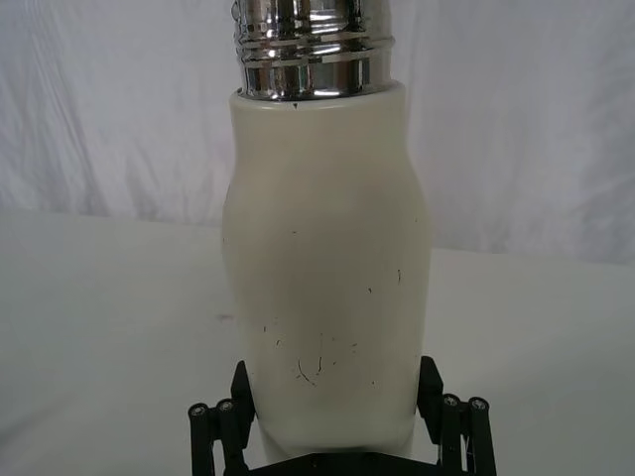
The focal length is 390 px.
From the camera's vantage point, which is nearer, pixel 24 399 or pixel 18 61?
pixel 24 399

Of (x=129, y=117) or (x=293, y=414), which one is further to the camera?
(x=129, y=117)

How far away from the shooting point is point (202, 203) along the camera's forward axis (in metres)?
0.59

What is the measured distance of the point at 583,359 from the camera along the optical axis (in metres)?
0.28

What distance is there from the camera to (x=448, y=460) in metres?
0.13

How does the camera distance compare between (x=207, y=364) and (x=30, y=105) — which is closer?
(x=207, y=364)

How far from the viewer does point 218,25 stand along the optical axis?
454 mm

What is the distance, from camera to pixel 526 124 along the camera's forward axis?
1.290ft

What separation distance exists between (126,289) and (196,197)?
0.682 ft

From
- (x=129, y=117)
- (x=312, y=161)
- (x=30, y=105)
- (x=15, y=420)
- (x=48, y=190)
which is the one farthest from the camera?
(x=48, y=190)

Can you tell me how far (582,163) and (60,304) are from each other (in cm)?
55.6

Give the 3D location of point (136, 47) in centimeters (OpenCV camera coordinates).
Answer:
(-24.2, -25.7, 50.5)

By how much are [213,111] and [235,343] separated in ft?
1.06

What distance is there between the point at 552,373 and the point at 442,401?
17.0 centimetres

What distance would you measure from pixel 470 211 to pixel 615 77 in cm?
18.0

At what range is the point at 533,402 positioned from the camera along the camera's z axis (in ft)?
0.83

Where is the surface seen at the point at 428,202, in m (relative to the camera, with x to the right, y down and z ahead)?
(0.126, -0.050, 0.466)

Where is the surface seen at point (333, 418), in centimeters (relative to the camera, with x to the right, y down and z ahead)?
(0.4, 6.1, 13.7)

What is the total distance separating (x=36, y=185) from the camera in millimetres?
700

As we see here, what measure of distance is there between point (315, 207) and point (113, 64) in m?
0.56

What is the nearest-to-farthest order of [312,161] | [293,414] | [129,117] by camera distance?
[312,161] → [293,414] → [129,117]

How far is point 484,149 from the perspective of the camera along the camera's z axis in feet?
1.37

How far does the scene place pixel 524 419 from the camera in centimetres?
24.1
